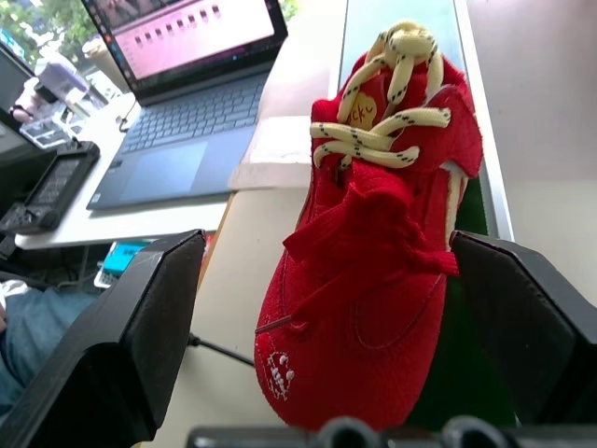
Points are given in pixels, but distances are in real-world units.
The segment joining the spot at column 178, row 103 and the spot at column 367, row 204 has a length of 59.8cm.
In this image, the spot at column 191, row 189 is behind the spot at column 394, row 125 by roughly 37.3cm.
From the lens, the spot at column 21, row 228 is about 58.8cm away.
In camera coordinates, the spot at column 178, row 103 has a depth of 62.1cm.
The depth of the spot at column 410, row 86 is 11.4cm.
The camera is separated from the spot at column 367, row 204 by 10.4cm.
A straight line from the spot at column 394, row 125 to the spot at column 410, row 86 would be 1.6cm long.
The spot at column 443, row 279 lies at roughly 11.8cm from the camera.
